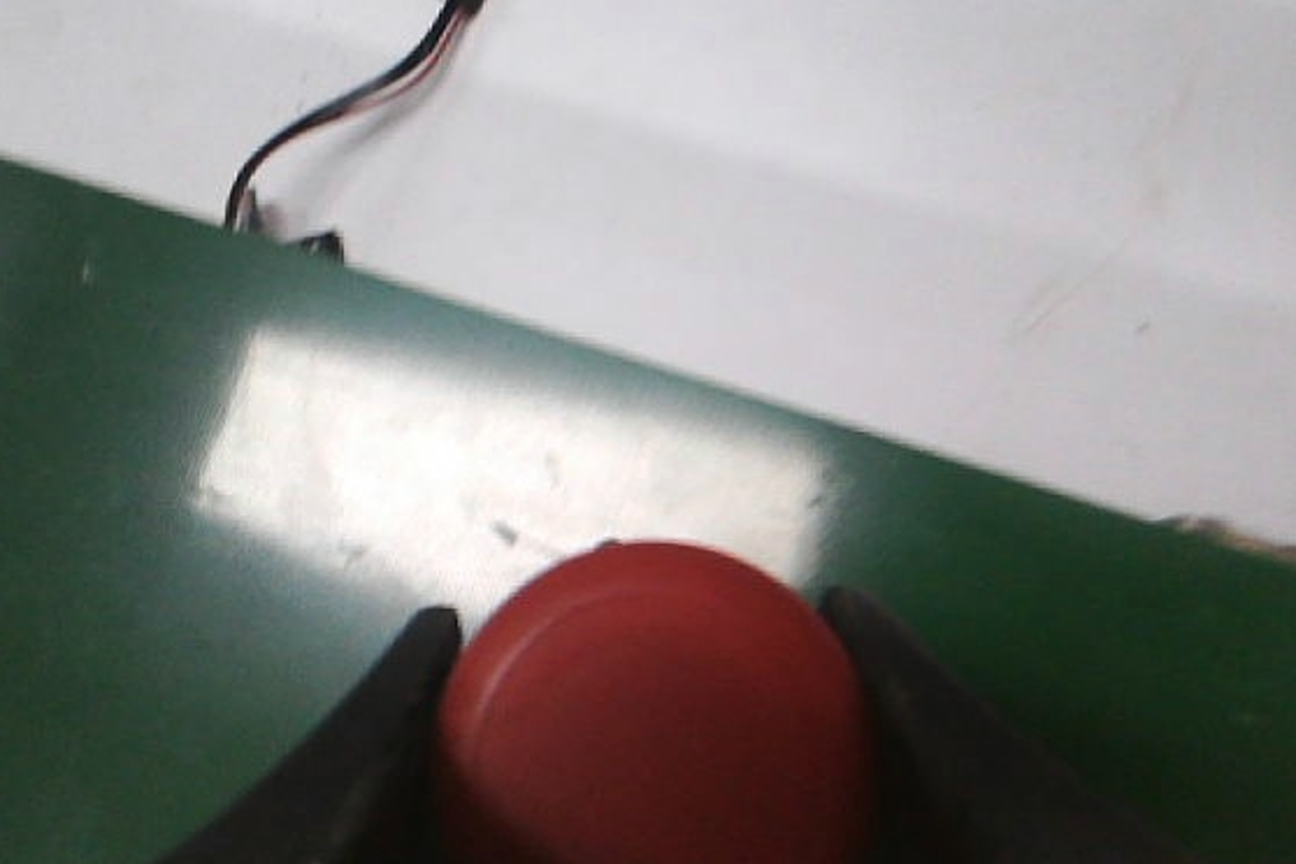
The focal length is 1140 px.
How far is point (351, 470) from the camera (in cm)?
21.7
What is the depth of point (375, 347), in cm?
22.2
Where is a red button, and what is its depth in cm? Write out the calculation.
Pixel: (653, 753)
Edge pixels: (437, 752), (872, 752)
Apparent size = 872 - 437 = 435 px
Real size ≈ 3.4 cm
Distance = focal length × real size / apparent size = 1140 × 3.4 / 435 = 8.9 cm
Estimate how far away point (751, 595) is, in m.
0.092
